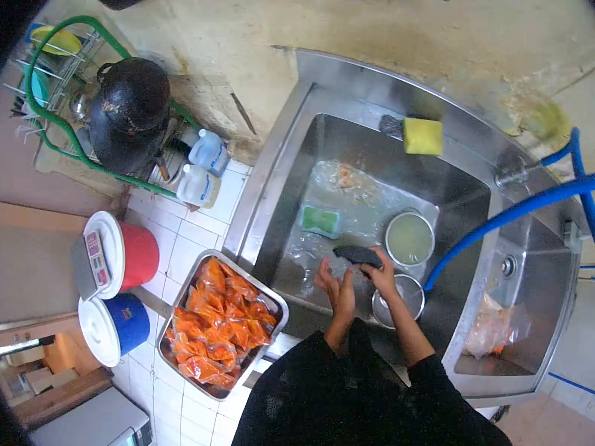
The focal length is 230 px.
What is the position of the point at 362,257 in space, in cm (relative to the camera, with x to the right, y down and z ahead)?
(15.7, 8.5, 54.1)

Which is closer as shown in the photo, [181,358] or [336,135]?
[181,358]

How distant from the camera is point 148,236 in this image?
1429mm

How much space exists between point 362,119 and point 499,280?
86.0 cm

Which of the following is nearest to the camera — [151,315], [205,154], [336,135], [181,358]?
[181,358]

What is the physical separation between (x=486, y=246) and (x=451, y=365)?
312 mm

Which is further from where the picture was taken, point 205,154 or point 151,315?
point 151,315

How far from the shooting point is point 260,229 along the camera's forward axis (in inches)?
19.10

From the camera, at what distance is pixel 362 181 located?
2.509ft

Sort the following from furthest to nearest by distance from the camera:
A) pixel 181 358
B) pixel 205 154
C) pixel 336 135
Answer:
pixel 205 154 > pixel 336 135 > pixel 181 358

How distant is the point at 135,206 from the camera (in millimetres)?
1440

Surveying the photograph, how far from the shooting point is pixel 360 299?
26.12 inches

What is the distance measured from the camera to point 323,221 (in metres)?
0.745

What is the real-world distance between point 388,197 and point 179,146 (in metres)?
1.000

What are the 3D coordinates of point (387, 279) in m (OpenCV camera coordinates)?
(0.208, 0.131, 0.500)

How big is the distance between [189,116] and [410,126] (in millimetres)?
1050

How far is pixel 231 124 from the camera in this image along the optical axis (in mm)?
1072

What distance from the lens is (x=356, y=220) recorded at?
76.4 cm

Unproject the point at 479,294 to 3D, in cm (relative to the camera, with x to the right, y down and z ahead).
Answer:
(44.3, 17.4, 41.7)

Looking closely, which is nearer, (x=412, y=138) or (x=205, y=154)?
(x=412, y=138)

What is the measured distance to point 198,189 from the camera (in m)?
1.131

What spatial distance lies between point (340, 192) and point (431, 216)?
0.355m

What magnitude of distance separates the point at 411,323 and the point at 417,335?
32 mm
